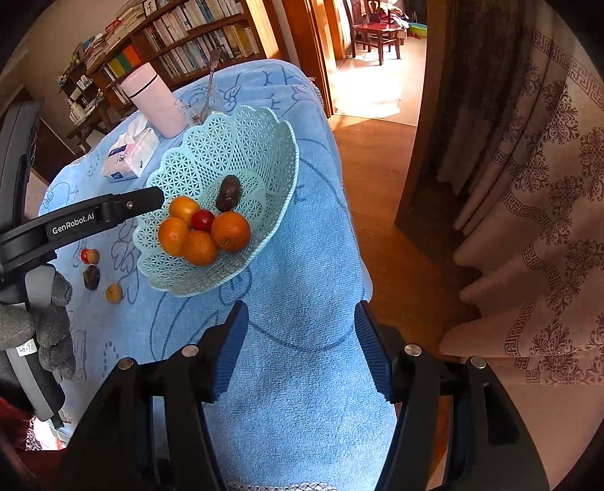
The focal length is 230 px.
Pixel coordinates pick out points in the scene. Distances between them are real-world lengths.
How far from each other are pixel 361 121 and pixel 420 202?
2.306ft

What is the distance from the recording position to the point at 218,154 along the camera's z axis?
26.4cm

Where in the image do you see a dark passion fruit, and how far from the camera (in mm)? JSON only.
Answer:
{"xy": [227, 193], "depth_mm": 211}

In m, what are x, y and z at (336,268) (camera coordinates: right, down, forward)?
(0.029, 0.016, 0.177)

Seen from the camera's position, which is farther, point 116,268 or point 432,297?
point 432,297

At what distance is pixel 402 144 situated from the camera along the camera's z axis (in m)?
1.11

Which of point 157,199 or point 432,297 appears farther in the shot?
point 432,297

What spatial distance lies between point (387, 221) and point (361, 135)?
1.982ft

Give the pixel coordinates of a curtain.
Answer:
(547,227)

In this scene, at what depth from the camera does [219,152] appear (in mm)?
263

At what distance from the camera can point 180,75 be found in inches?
40.62

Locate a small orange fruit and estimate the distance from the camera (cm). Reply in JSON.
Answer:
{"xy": [113, 294], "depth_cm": 23.4}

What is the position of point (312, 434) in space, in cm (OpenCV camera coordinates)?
(1.0, 14.9, 14.1)

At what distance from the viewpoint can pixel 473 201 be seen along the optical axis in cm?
65.3

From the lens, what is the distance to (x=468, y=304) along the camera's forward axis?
0.69 metres

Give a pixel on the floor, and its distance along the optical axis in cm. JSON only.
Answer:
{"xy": [381, 212], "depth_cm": 95.6}

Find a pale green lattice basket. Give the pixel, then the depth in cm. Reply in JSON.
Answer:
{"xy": [242, 144], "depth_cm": 25.0}

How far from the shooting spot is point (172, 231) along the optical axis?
21.3cm

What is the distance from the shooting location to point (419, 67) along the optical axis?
5.186ft

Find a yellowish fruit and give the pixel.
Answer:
[93, 256]

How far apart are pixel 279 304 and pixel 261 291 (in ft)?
0.08

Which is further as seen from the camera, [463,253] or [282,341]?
[463,253]

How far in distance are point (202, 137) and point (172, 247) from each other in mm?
144
